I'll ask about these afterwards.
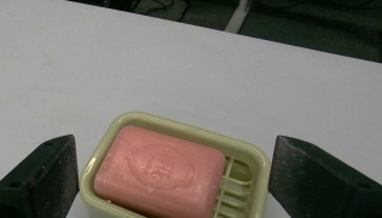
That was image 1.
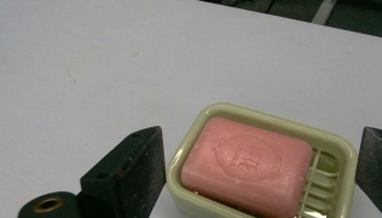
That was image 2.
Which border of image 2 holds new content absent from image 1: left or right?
left
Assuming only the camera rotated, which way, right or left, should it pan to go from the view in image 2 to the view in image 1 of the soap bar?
right
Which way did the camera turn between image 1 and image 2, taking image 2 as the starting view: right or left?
right
